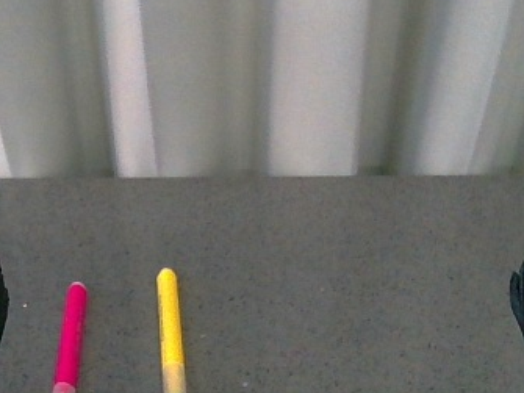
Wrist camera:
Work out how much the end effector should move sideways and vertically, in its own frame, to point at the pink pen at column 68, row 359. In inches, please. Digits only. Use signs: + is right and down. (-3.9, 11.2)
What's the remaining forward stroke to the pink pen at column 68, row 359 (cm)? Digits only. 22.0
